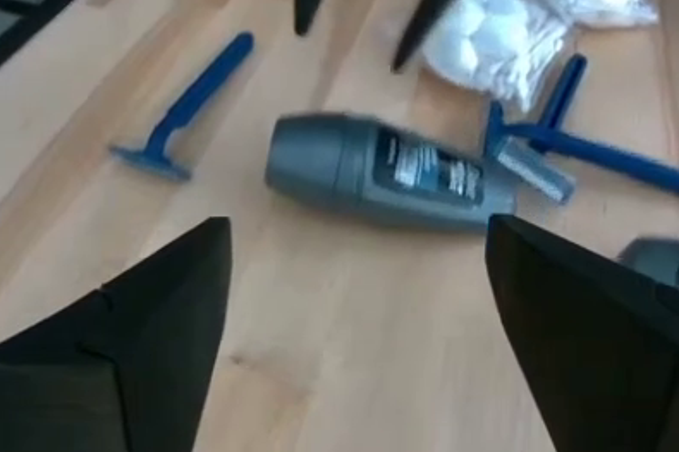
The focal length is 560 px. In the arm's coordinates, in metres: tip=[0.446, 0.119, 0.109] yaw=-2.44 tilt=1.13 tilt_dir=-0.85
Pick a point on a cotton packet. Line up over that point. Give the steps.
Cotton packet: pixel (518, 9)
Spot straight below the gripper: (355, 441)
Gap right in the image ≈ 0.103 m
Gap up in the image ≈ 0.222 m
Image right, in the arm's axes = (cos(yaw), sin(yaw)) = (cos(-2.44), sin(-2.44)) = (-0.764, -0.645)
Image up, in the arm's axes = (-sin(yaw), cos(yaw)) = (0.645, -0.764)
Move = gap right × image right + gap up × image up = 0.103 × (-0.764, -0.645) + 0.222 × (0.645, -0.764) = (0.064, -0.236) m
New position = tip + move = (0.446, 0.119) + (0.064, -0.236) = (0.510, -0.117) m
Length of the move = √(0.064² + (-0.236)²) = 0.245 m
Already lined up (within 0.02 m)? 0.245 ≥ 0.02, so no
